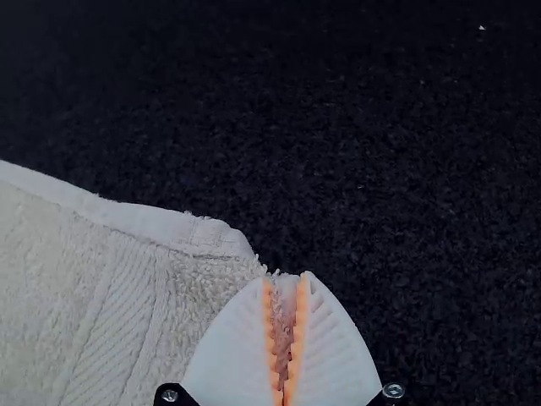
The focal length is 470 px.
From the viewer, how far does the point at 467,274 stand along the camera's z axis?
0.115 meters

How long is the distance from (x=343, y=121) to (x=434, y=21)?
2.67 inches

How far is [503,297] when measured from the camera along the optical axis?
109 mm

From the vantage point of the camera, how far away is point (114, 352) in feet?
0.327

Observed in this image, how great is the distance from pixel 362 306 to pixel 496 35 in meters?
0.125

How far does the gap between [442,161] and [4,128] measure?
187 millimetres

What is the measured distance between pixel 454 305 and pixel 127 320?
0.082 metres

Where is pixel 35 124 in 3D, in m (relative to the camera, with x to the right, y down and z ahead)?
(-0.107, -0.038, 0.177)

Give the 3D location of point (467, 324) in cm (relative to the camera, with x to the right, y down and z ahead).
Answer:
(4.9, 2.9, 10.8)

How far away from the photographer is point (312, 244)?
12.7 centimetres

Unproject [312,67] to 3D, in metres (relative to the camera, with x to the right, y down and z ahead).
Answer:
(0.013, -0.052, 0.161)

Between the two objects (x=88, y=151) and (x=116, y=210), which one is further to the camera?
(x=88, y=151)

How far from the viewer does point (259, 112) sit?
6.08 inches

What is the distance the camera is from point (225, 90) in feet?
0.532

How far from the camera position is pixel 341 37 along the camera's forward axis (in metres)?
0.167

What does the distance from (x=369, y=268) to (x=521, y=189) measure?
2.15 inches

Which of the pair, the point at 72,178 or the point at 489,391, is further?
the point at 72,178

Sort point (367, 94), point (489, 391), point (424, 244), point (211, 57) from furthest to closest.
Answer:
1. point (211, 57)
2. point (367, 94)
3. point (424, 244)
4. point (489, 391)

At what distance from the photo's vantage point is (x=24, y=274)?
11.6cm

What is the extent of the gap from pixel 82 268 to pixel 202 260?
0.035 m

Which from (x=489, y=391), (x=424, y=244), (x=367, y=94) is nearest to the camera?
(x=489, y=391)

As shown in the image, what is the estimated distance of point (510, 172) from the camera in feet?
0.417

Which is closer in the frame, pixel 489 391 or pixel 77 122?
pixel 489 391
